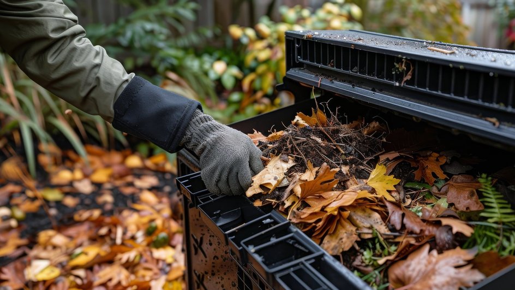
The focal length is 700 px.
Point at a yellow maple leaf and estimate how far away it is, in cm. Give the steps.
Pixel: (382, 182)
Edges: (374, 169), (394, 201)
Size in pixels = sqrt((394 - 374)^2 + (201 - 169)^2) = 38 px
Actual size: about 5.5 cm
Distance from the camera = focal length * actual size / size in pixels = 700 * 5.5 / 38 = 101.3 cm
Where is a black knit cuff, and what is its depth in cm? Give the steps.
Pixel: (154, 113)
Edges: (117, 100), (186, 125)
Size in pixels = sqrt((186 - 117)^2 + (125 - 100)^2) = 73 px
Actual size: about 11.8 cm
Distance from the camera = focal length * actual size / size in pixels = 700 * 11.8 / 73 = 113.2 cm
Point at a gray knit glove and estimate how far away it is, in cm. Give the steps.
Pixel: (222, 155)
Edges: (192, 118), (248, 187)
Size in pixels = sqrt((248 - 192)^2 + (187 - 118)^2) = 89 px
Actual size: about 13.3 cm
Distance from the camera = focal length * actual size / size in pixels = 700 * 13.3 / 89 = 104.6 cm
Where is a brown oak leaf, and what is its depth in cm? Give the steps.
Pixel: (462, 193)
Edges: (448, 181), (483, 208)
Size in pixels = sqrt((483 - 448)^2 + (208 - 181)^2) = 44 px
Actual size: about 6.3 cm
Distance from the camera = focal length * actual size / size in pixels = 700 * 6.3 / 44 = 100.2 cm
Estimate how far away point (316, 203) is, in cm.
97.3
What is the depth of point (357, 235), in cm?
92.9
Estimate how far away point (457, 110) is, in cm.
90.1
